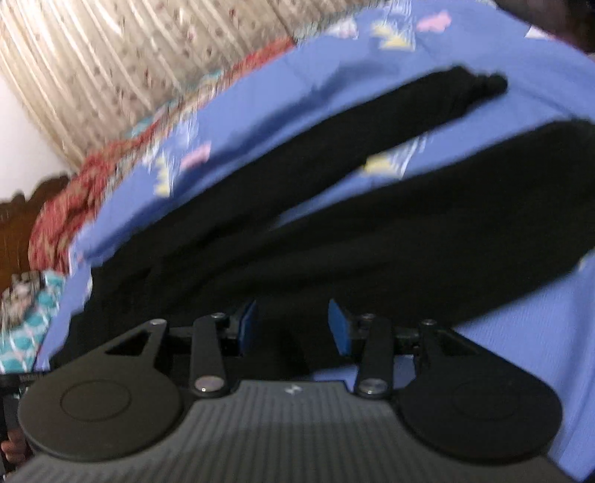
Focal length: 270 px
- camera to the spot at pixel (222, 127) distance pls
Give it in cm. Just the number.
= 51.3
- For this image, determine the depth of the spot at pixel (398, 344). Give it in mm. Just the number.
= 83
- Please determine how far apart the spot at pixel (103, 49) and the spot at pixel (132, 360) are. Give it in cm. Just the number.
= 156.3
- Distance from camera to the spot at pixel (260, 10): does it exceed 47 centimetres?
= Yes
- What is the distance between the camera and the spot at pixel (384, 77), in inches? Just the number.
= 15.8
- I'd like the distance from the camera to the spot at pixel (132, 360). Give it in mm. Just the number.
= 59
